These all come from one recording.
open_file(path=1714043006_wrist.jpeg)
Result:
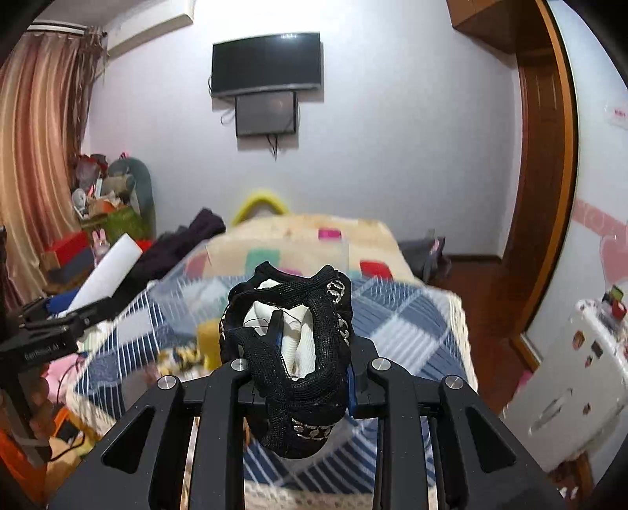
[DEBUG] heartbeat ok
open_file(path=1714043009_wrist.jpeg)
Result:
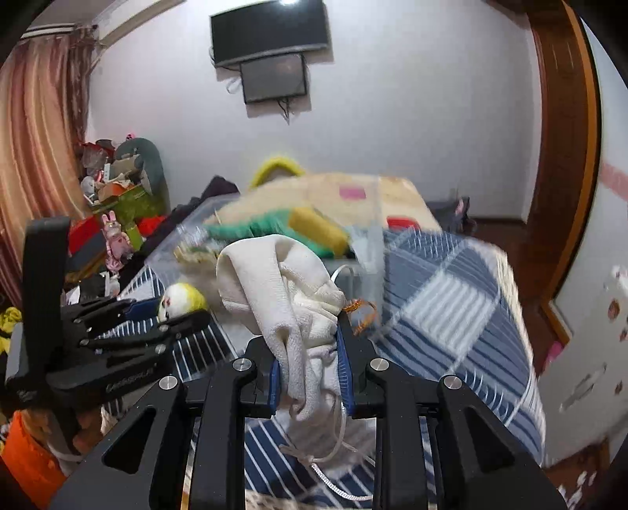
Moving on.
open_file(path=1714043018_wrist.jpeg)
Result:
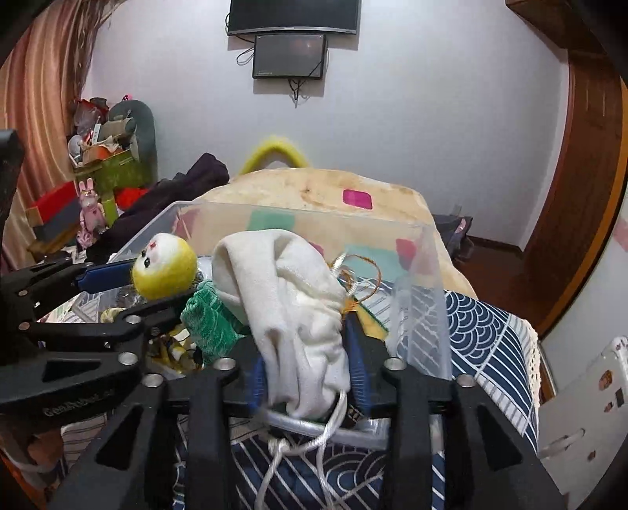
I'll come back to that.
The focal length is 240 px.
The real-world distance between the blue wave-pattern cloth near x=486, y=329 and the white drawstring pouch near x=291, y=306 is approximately 19.9 cm.
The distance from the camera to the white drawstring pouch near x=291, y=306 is 9.3 cm.
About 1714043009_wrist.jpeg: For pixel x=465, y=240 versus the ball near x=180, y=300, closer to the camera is the ball near x=180, y=300.
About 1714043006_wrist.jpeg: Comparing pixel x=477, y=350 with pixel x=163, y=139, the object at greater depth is pixel x=163, y=139.
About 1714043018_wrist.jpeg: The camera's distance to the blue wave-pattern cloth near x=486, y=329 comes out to 17.5 cm.
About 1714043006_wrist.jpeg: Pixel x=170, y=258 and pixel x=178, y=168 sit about 106.0 cm from each other.
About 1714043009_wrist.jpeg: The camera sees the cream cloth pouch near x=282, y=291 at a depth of 9.6 cm.
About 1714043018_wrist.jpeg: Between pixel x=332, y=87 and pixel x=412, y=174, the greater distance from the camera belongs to pixel x=412, y=174.
